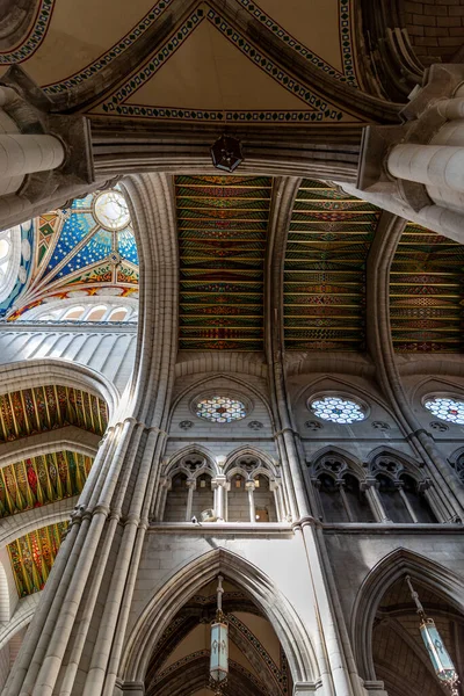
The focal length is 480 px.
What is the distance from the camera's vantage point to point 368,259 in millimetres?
12633

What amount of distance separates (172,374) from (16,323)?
547 cm

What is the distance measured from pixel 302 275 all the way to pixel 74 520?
27.2 ft

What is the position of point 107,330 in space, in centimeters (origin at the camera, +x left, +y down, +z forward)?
(372, -54, 1443)

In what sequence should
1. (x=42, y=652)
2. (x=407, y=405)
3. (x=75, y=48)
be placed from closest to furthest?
1. (x=42, y=652)
2. (x=75, y=48)
3. (x=407, y=405)

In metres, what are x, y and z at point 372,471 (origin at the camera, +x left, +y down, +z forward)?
(-2.79, 2.44, 9.57)

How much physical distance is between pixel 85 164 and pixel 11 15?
2.69 m

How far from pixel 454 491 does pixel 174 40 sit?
8.84m

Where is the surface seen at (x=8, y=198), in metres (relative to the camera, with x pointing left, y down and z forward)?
(2.36, -1.57, 5.11)

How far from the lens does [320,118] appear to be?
284 inches

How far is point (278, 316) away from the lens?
12734 millimetres

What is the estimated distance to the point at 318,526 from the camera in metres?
7.81

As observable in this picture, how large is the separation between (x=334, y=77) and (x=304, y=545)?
7.16 metres

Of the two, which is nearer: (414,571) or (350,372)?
(414,571)

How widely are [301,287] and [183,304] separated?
3.18 metres

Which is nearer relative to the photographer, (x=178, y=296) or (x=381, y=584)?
(x=381, y=584)

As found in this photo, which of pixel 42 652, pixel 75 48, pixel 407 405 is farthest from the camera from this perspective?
pixel 407 405

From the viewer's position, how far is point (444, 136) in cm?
521

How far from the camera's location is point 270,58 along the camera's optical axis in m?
7.40

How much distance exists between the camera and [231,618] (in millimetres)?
8148

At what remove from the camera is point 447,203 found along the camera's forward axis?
205 inches

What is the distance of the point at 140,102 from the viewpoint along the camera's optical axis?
720cm

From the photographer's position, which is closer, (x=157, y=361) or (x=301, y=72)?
(x=301, y=72)
